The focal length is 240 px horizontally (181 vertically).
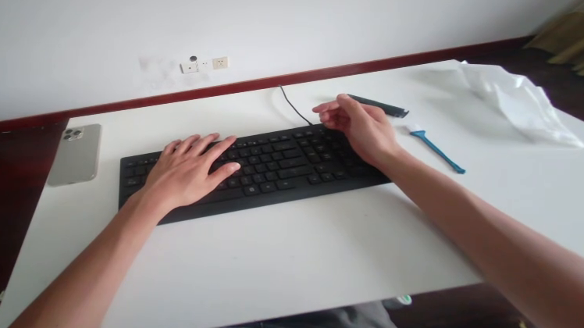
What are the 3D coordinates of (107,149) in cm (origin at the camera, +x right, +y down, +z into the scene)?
(-32.7, -2.3, 37.2)

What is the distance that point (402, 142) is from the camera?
483 millimetres

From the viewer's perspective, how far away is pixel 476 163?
0.50 m

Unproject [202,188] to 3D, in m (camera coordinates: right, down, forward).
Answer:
(-0.119, 0.048, 0.332)

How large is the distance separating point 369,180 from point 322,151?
0.08 meters

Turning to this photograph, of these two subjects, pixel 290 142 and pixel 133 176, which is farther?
pixel 290 142

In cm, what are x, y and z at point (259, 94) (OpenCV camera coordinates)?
(-5.9, -18.9, 49.8)

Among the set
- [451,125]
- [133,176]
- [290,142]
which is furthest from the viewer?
[451,125]

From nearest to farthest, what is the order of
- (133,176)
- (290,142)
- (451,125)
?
(133,176) → (290,142) → (451,125)

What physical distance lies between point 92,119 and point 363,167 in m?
0.52

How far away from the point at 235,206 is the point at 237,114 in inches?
8.94

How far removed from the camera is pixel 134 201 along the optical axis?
0.28 metres

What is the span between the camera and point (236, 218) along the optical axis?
347 millimetres

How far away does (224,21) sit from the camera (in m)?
1.03

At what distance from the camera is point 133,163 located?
14.01 inches

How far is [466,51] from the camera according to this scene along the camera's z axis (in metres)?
1.50

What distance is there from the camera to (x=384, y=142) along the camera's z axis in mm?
366

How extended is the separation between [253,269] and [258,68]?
4.083 ft

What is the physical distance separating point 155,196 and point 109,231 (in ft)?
0.23

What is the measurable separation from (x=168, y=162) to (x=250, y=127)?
0.584 feet

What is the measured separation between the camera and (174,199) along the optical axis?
0.996 ft
